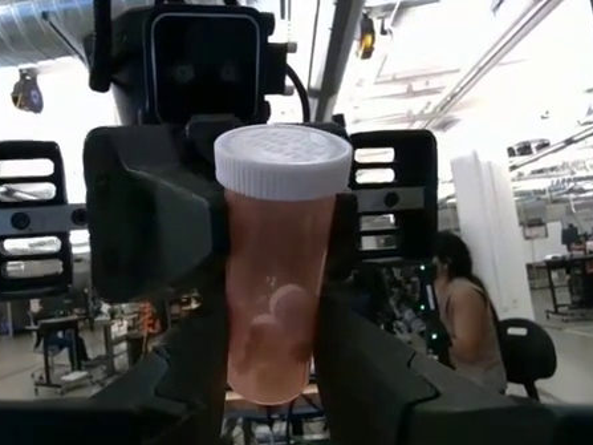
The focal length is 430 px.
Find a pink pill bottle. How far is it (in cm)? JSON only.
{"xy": [267, 259], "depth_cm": 9.1}
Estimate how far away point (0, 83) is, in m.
3.345
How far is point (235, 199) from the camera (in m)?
0.089
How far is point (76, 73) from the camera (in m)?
3.576
